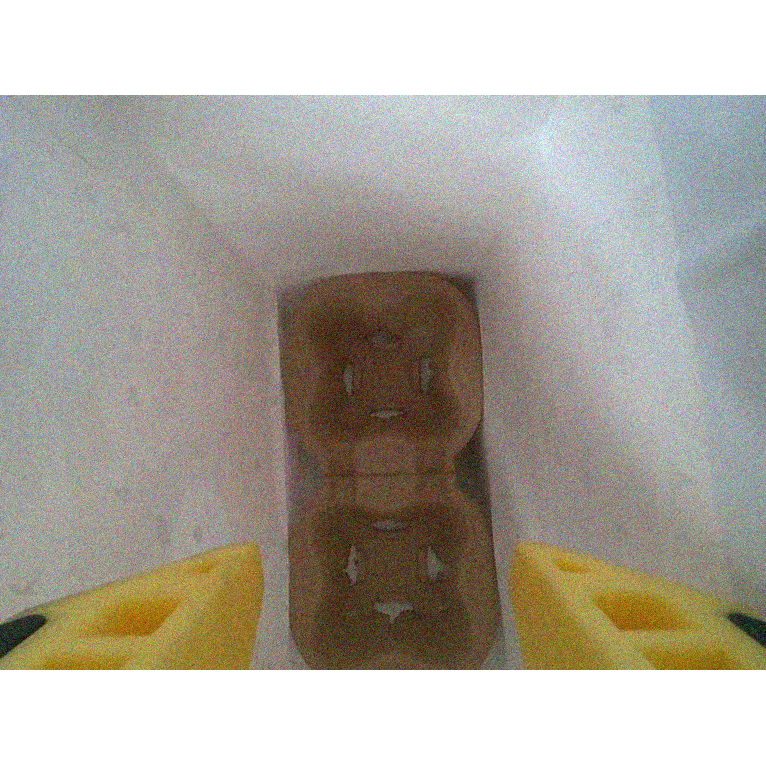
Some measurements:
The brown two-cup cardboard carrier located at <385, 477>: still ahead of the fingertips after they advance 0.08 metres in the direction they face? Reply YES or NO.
YES
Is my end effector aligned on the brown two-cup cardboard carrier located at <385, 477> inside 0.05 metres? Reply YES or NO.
NO
